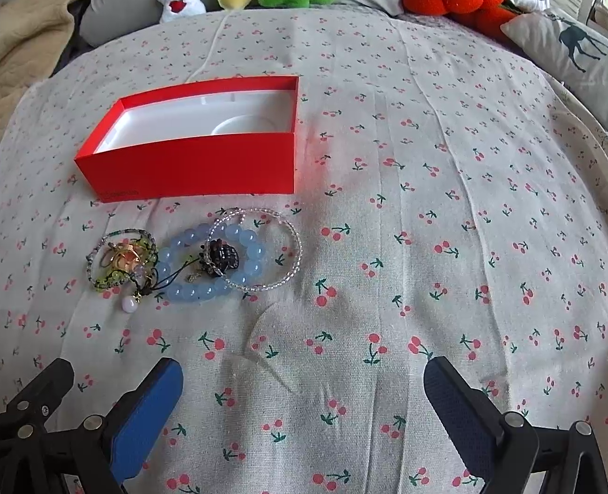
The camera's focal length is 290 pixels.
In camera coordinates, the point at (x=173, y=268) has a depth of 184 mm.
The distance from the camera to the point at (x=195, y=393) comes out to 132 mm.
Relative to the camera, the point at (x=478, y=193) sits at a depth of 215 mm.
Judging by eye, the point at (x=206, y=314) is 163 mm from the camera.
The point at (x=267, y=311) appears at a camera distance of 163 mm.
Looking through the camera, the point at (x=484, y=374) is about 134 mm away.
